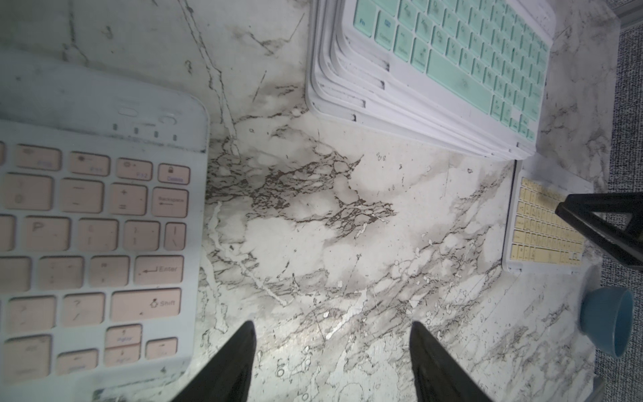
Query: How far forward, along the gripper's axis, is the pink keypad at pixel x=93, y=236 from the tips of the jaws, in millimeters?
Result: approx. 26 mm
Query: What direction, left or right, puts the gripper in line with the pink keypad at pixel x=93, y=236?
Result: left
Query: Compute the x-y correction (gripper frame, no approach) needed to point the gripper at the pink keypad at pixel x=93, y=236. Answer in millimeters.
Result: left: 111 mm / up: 27 mm
